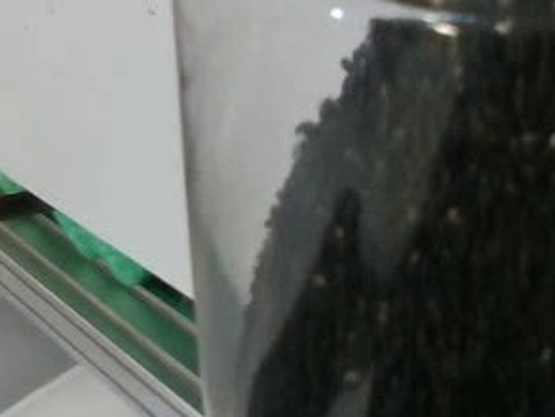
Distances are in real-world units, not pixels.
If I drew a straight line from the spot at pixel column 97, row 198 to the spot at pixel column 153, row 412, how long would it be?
~21.4 cm.

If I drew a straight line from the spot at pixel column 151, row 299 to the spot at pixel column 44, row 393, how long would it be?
~13.1 cm.

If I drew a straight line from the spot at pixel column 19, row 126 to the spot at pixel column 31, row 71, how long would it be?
~6.9 cm.

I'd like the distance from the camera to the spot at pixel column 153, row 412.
~76.8 cm.

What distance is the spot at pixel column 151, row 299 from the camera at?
~80.4 cm.

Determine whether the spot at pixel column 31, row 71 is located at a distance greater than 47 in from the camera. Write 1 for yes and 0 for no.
0

